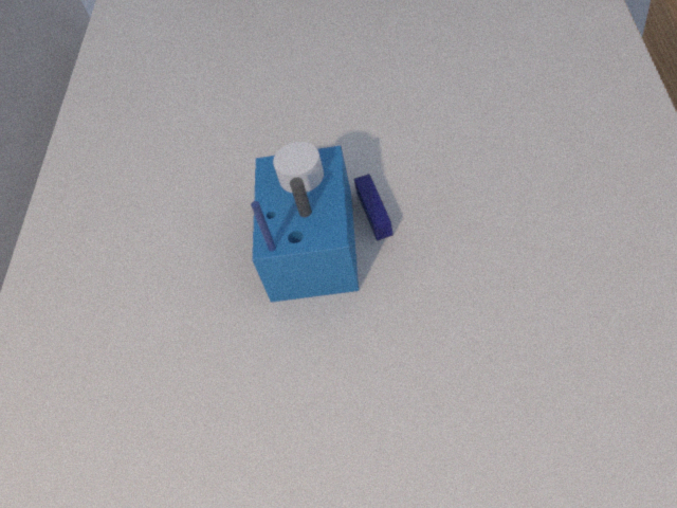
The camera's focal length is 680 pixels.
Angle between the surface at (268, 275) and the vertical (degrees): 0
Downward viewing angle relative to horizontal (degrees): 52
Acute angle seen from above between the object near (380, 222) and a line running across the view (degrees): 74
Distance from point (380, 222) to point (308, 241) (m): 0.082
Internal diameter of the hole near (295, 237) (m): 0.013
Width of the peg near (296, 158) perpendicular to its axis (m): 0.039
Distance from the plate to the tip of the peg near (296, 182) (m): 0.037
